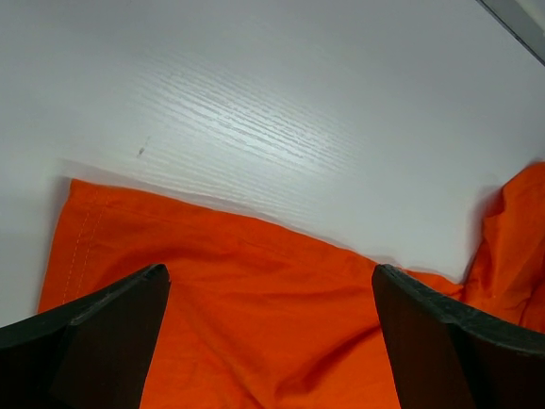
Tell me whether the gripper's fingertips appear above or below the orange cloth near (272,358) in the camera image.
above
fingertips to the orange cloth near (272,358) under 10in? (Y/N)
Y
